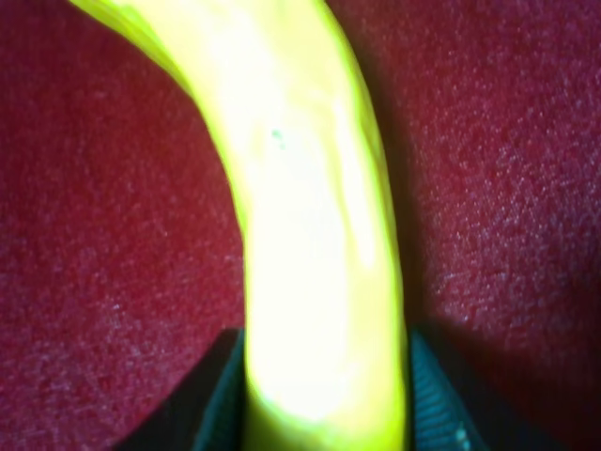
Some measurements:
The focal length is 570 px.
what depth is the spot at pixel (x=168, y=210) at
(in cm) 13.5 centimeters.
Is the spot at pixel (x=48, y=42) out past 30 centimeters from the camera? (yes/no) No.
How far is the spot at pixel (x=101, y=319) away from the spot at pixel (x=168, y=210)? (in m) 0.029 meters.
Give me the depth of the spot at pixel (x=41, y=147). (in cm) 14.0 centimeters.
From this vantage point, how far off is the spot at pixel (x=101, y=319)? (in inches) 5.2 inches.
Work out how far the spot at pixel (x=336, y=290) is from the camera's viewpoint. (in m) 0.095 meters.
